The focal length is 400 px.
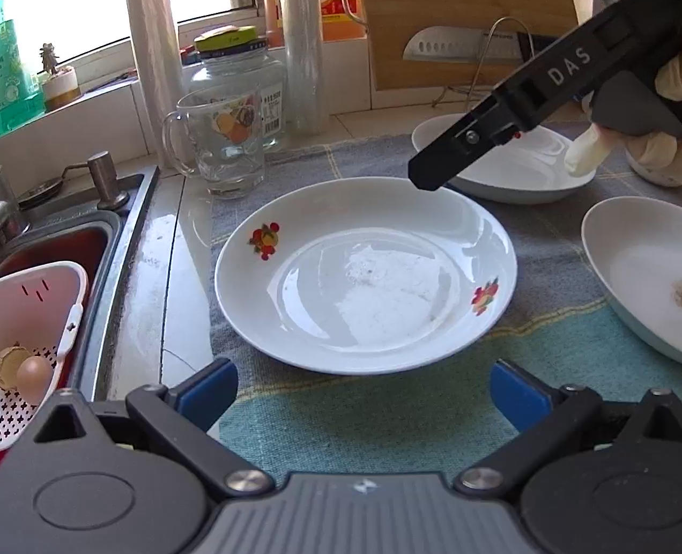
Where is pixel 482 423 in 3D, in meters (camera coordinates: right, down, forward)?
(0.067, 0.071, 0.175)

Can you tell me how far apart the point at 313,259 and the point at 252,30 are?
0.929 ft

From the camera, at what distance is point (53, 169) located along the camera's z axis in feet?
1.50

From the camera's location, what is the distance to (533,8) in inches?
16.84

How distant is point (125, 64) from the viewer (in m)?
0.50

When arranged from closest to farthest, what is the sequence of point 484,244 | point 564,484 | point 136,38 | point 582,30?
point 564,484 < point 582,30 < point 484,244 < point 136,38

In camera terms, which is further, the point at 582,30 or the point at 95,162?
the point at 95,162

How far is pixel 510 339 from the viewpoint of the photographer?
209 millimetres

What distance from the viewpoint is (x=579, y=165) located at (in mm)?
170

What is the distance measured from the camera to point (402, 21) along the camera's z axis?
40.8 cm

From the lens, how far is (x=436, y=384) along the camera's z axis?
19.4cm

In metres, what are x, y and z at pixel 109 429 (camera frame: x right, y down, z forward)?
(-0.057, 0.038, 0.081)

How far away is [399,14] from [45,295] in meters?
0.50

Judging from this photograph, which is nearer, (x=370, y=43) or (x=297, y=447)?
(x=297, y=447)

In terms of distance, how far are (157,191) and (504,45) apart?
465mm

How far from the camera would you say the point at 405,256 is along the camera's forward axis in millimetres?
260

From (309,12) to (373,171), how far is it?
0.696 ft
